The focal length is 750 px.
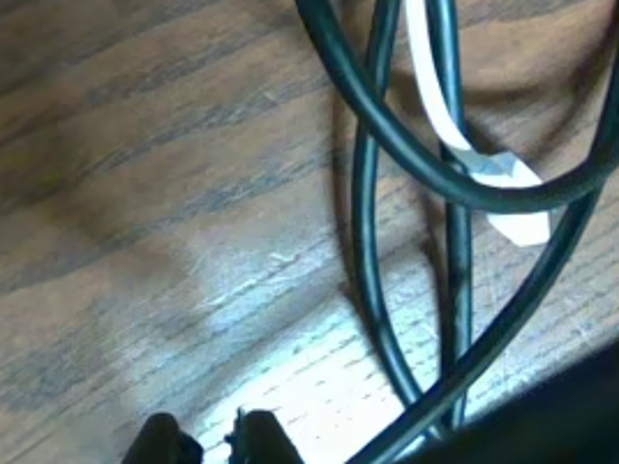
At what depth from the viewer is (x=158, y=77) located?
0.456 ft

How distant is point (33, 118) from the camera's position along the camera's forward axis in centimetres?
13.5

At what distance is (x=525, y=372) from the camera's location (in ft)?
0.549

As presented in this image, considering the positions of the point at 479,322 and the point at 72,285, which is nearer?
the point at 72,285

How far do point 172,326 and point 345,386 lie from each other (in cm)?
3.8

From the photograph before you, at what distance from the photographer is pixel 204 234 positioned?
0.146 metres

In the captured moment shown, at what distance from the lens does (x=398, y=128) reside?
0.455 ft

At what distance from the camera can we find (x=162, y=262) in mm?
145

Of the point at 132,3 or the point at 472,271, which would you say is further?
the point at 472,271

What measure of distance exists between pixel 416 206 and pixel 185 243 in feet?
0.154

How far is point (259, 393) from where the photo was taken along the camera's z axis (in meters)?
0.154

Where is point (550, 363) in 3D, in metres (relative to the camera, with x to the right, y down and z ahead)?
(0.050, 0.028, 0.169)

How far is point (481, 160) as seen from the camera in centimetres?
15.3

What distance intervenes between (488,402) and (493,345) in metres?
0.016

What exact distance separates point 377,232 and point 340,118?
0.024 metres

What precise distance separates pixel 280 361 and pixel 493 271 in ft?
0.156

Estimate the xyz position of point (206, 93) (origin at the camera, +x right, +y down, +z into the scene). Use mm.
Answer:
(-20, -27, 142)

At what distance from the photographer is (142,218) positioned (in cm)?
14.3

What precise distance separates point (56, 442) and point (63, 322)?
0.081 ft

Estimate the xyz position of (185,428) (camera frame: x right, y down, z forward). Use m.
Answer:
(-0.025, 0.039, 0.152)
